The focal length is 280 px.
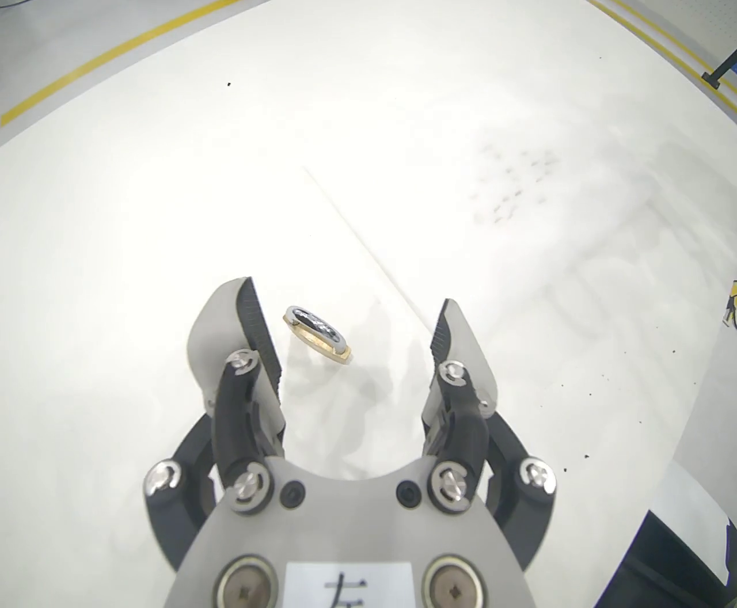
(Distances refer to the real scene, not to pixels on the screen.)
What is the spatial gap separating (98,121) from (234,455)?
12.98 inches

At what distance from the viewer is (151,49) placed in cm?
129.5

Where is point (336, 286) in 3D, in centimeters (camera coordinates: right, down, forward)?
(-1.6, -1.3, 20.3)

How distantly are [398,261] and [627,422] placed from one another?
21.7 centimetres

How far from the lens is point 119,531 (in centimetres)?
15.0

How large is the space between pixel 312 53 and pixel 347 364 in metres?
0.32

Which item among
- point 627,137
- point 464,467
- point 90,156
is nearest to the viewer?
point 464,467

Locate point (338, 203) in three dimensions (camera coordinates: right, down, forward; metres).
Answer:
(-0.016, -0.081, 0.222)

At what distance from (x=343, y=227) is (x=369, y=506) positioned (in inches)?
7.49

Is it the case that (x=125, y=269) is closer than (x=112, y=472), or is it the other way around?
(x=112, y=472)

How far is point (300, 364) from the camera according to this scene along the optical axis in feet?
0.61

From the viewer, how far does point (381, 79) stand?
0.876 feet

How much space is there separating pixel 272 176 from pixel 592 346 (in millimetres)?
292

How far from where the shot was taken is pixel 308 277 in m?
0.20

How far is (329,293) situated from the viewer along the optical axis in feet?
0.66

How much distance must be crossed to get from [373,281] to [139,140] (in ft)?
0.78

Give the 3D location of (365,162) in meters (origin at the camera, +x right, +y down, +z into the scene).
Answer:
(0.007, -0.122, 0.235)

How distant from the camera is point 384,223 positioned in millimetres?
220

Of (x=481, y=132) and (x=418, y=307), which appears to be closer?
(x=418, y=307)

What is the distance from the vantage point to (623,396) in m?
0.20

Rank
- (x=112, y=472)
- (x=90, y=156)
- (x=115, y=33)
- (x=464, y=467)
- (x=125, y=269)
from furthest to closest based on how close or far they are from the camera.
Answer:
(x=115, y=33) → (x=90, y=156) → (x=125, y=269) → (x=112, y=472) → (x=464, y=467)

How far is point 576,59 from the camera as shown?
0.31 metres
